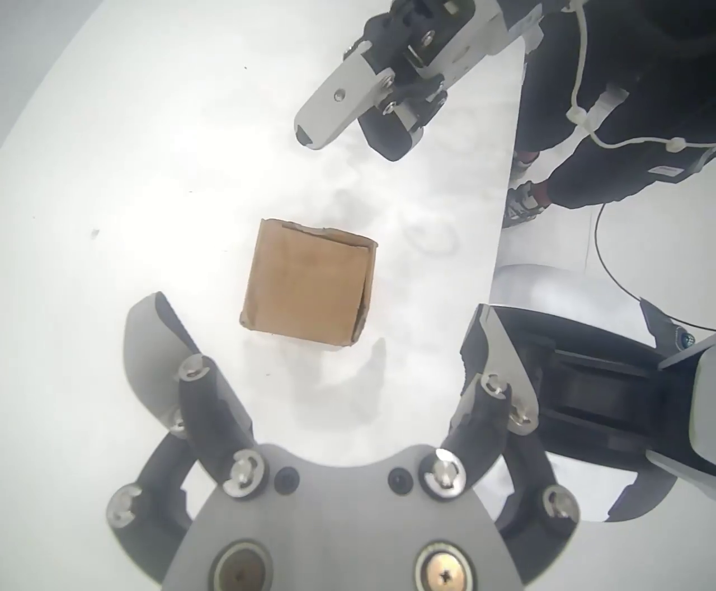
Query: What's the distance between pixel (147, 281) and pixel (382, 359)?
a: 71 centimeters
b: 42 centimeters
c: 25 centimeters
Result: c: 25 centimeters
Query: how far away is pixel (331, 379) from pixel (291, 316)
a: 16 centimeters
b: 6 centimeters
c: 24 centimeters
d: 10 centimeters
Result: d: 10 centimeters
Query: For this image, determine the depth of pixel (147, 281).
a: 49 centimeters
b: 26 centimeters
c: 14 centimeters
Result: b: 26 centimeters
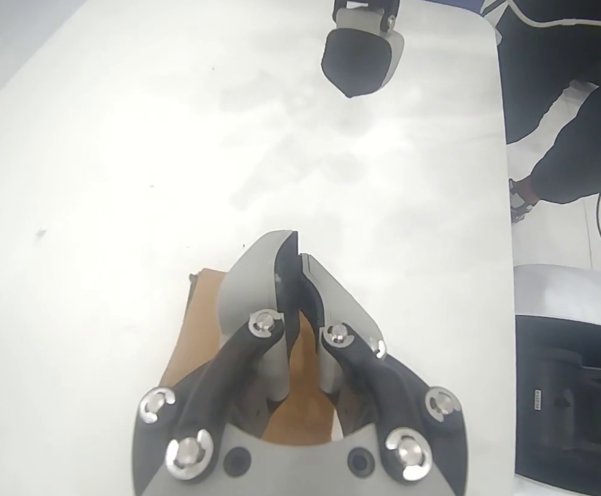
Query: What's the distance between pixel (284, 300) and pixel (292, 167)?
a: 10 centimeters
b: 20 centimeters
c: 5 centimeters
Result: b: 20 centimeters
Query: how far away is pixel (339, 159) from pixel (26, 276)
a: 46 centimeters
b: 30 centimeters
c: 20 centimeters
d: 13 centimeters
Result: b: 30 centimeters
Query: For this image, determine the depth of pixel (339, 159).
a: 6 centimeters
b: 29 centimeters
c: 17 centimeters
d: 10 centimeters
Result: b: 29 centimeters
